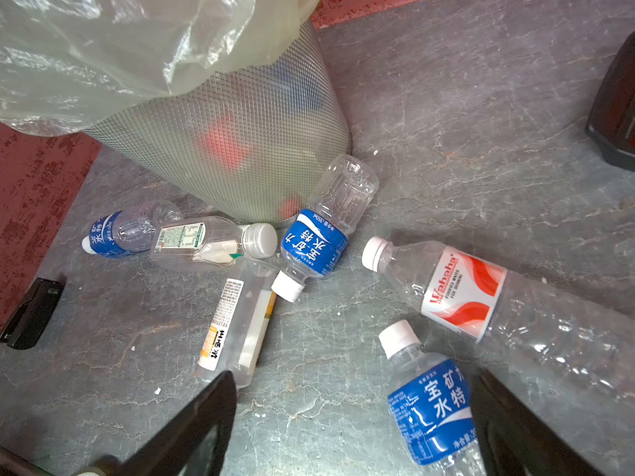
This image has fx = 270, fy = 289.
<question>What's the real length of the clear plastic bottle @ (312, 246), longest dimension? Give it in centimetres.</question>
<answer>about 16.0 centimetres</answer>
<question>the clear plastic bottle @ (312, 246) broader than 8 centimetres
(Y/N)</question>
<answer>N</answer>
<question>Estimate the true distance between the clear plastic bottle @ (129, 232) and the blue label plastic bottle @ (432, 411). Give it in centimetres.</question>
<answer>about 43.6 centimetres</answer>
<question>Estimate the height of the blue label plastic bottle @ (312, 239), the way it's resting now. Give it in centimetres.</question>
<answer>about 6.5 centimetres</answer>
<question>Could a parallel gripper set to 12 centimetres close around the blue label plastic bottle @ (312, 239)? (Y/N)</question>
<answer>Y</answer>
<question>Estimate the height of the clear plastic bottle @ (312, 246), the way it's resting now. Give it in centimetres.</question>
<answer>about 6.5 centimetres</answer>
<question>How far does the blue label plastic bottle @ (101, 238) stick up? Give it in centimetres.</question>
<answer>about 6.3 centimetres</answer>
